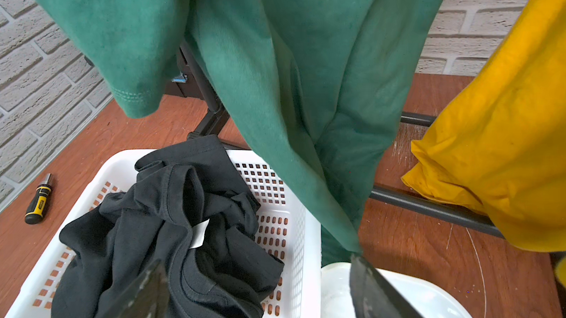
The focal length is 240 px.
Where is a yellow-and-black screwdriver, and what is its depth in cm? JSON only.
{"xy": [39, 200], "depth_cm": 49.8}
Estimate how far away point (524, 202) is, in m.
0.240
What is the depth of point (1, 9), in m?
0.547
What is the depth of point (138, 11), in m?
0.117
